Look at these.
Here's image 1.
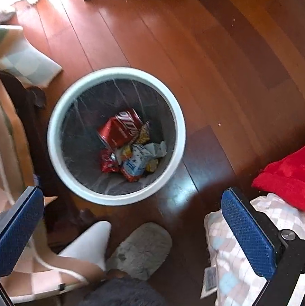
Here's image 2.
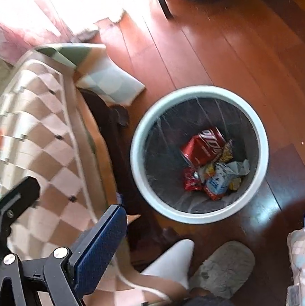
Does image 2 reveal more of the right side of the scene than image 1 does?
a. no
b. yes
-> a. no
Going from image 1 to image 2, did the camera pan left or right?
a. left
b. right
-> a. left
